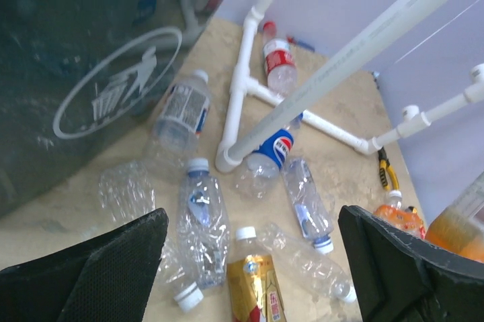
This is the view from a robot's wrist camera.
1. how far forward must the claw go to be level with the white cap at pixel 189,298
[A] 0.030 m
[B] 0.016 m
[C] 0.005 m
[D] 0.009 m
A
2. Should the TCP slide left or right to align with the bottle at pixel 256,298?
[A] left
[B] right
A
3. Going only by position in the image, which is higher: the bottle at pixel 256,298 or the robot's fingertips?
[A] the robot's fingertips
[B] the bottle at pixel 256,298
A
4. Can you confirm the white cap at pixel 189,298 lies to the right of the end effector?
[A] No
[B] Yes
A
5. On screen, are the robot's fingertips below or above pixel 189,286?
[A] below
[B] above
B
